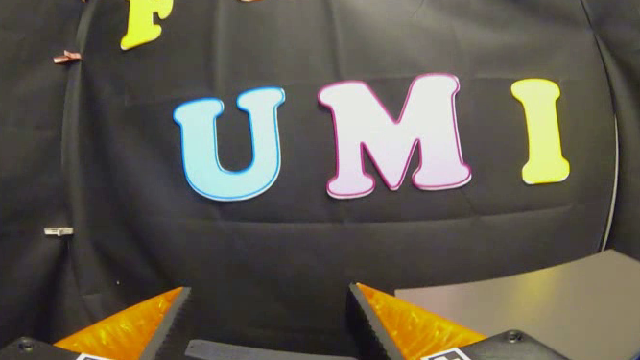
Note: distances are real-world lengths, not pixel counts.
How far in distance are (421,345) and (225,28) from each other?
989mm

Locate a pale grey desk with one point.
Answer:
(560, 302)

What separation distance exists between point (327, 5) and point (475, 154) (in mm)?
612

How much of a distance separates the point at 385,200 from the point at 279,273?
34.6cm

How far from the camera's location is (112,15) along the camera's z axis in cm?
90.1

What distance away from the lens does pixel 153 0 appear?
0.869 m

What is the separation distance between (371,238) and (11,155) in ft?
3.794

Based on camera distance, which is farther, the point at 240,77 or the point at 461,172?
the point at 240,77

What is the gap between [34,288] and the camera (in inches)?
25.75

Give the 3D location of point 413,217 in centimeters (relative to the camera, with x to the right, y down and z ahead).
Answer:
(22.8, 10.5, 74.1)

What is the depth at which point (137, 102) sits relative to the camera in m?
0.865

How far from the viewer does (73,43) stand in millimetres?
919

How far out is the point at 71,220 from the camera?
2.852ft

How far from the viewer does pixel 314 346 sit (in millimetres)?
774

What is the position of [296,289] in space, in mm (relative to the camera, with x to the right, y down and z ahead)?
(-52, 332, 784)

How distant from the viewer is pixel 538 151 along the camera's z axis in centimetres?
68.2
